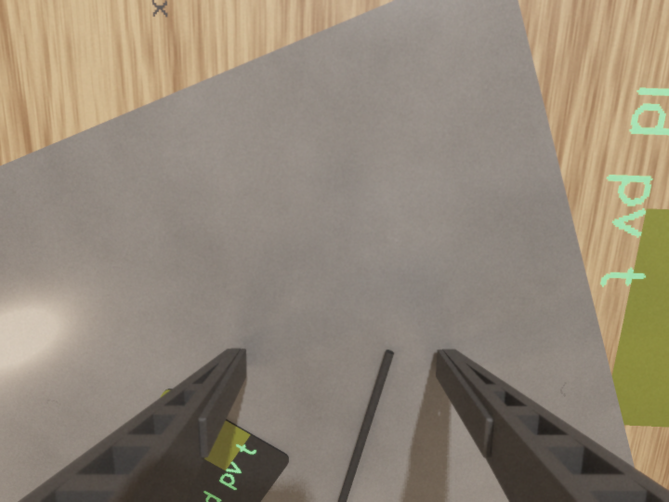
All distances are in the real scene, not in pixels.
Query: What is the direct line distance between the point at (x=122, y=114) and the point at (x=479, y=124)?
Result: 4.4 inches
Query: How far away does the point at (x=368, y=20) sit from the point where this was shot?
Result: 4.1 inches
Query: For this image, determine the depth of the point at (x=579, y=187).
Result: 4.4 inches
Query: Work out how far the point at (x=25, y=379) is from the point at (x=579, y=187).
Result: 8.1 inches
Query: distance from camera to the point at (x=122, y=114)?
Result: 4.3 inches
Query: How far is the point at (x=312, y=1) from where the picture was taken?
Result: 4.0 inches
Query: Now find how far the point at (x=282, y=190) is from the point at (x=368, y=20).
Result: 2.2 inches
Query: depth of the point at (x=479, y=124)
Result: 4.3 inches
